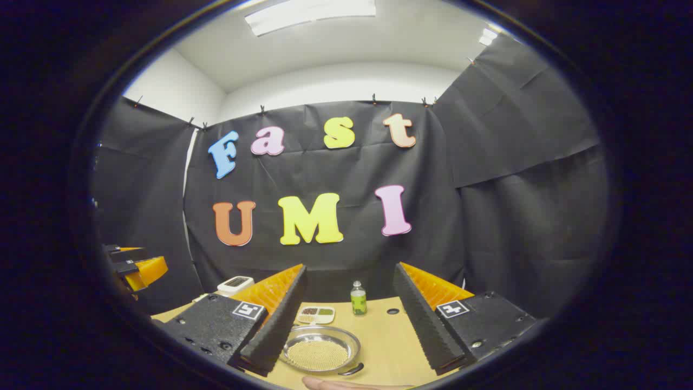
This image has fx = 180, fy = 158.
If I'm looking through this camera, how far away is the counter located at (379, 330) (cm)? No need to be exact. Approximately 48 cm.
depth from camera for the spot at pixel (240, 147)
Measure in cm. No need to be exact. Approximately 97 cm.
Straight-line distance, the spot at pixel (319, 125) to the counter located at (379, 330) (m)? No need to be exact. The distance is about 1.33 m.
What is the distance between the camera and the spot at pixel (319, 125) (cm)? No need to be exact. Roughly 108 cm.
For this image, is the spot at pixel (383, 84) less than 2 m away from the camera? yes
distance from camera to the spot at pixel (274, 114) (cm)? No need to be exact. 107 cm.
